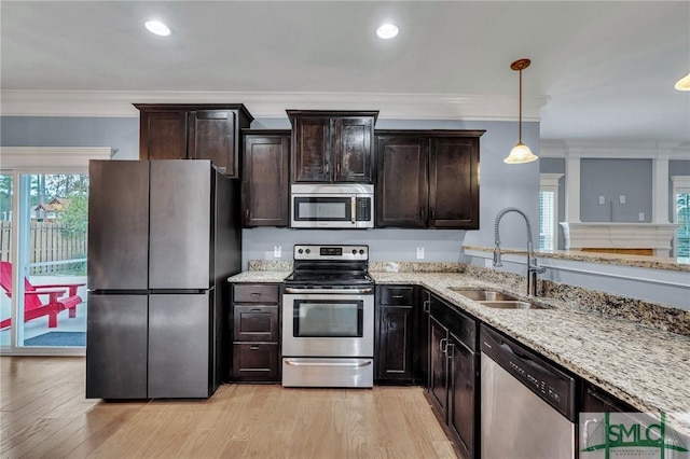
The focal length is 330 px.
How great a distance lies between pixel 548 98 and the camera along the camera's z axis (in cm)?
369

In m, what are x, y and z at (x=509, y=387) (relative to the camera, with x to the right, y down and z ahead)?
(0.72, 0.70, 1.47)

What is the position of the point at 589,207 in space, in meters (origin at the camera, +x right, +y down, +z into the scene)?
(4.09, -0.37, 5.59)

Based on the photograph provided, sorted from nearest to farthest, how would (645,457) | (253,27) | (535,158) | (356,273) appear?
1. (645,457)
2. (253,27)
3. (535,158)
4. (356,273)

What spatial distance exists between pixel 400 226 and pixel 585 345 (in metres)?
2.19

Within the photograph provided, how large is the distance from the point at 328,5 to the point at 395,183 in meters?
1.66

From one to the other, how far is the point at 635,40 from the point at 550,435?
3.01m

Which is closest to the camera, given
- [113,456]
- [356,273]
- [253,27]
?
[113,456]

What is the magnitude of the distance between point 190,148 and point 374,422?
2.86m

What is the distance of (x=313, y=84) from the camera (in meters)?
3.35

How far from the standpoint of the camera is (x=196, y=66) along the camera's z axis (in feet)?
9.80

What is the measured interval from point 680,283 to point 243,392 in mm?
2910

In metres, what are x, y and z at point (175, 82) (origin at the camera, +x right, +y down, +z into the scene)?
(-1.69, -1.46, 3.32)

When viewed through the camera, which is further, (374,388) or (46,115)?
(46,115)

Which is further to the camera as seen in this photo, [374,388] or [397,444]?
[374,388]

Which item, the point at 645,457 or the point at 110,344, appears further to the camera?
the point at 110,344

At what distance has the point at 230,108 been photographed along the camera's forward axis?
321cm

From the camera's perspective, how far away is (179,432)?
7.43 feet

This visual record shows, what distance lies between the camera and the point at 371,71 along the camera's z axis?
10.0 ft

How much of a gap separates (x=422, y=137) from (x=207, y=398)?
9.92ft

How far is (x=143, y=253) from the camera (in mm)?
2604

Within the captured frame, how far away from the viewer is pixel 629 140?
5.38 m

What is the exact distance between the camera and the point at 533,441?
1297 millimetres
